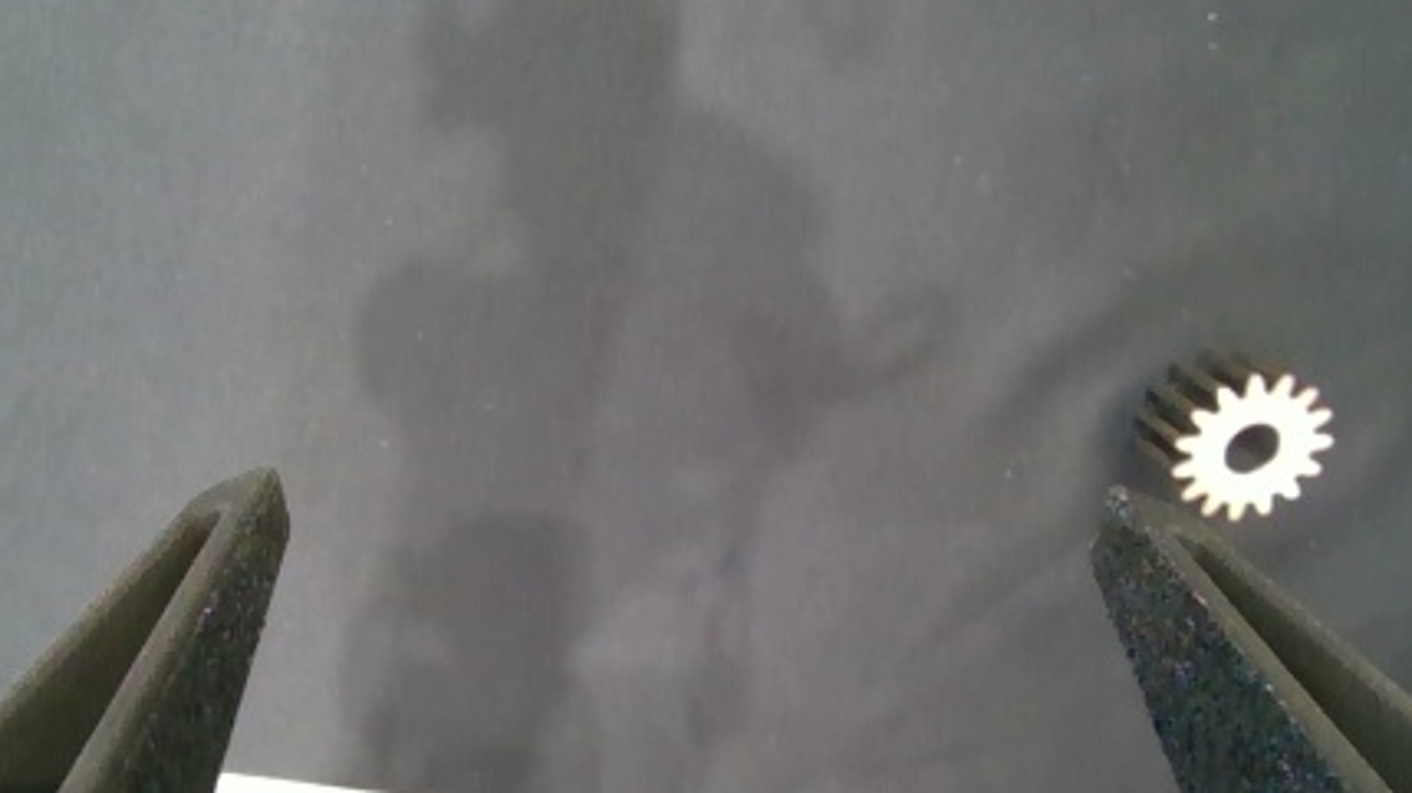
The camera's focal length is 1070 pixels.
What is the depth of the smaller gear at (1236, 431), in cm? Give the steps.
Physical size ≈ 4.8 cm
Endpoints: (1174, 369), (1299, 494)
Size in the image = √((1299 − 1174)² + (494 − 369)²) = 177 px
Depth = focal length × physical size / size in the image = 1070 × 4.8 / 177 = 29.0 cm
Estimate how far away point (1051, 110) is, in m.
0.27
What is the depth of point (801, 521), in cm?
32.5
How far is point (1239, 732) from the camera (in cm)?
9.6
